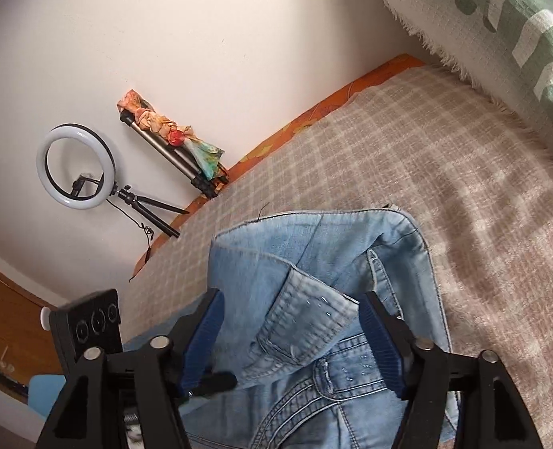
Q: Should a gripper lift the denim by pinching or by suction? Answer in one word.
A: Pinching
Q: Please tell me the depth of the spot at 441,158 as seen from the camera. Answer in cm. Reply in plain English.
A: I'd say 22.1 centimeters.
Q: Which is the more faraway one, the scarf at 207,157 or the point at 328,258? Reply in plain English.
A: The scarf is the more distant one.
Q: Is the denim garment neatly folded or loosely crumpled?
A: Loosely crumpled
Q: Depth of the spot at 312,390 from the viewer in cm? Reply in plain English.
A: The depth is 18.2 centimeters.
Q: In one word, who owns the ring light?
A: Unknown; the photo can't show who owns it.
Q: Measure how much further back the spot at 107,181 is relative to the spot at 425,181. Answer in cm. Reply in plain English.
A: by 27.5 centimeters
